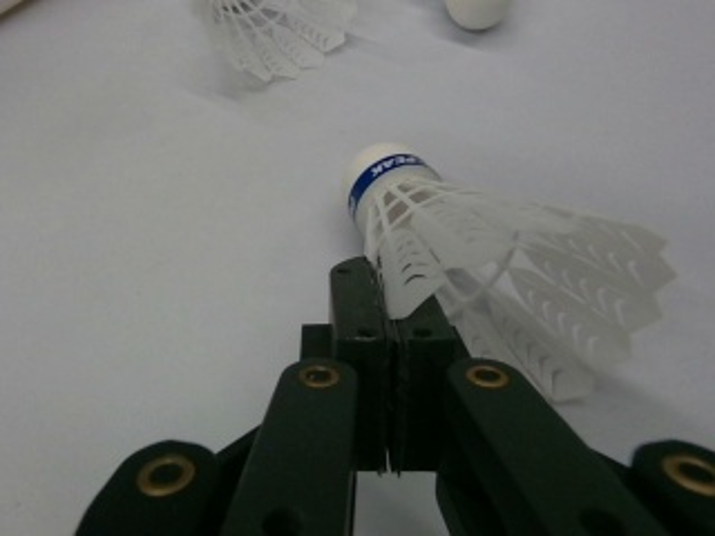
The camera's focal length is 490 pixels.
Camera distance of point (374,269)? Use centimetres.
Roughly 10.2 cm from the viewpoint.

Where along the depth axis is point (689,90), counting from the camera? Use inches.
Depth: 6.7 in.

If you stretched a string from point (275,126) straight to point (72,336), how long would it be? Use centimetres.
I'd say 9.7 cm.

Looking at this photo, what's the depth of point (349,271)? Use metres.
Somewhere near 0.099 m.

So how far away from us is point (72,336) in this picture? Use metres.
Its depth is about 0.133 m.

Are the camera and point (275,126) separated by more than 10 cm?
yes

